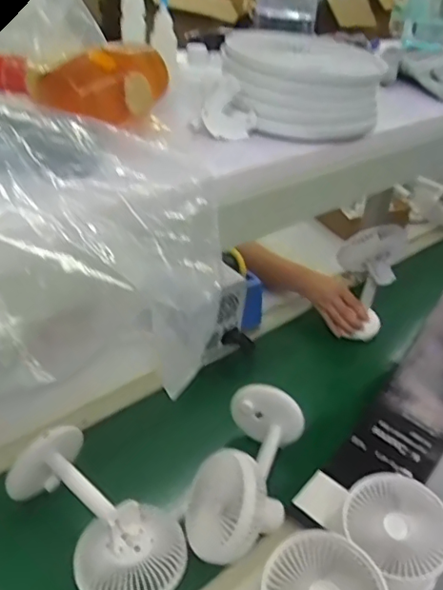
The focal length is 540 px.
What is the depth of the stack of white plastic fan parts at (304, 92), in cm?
45.4
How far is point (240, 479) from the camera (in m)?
0.685
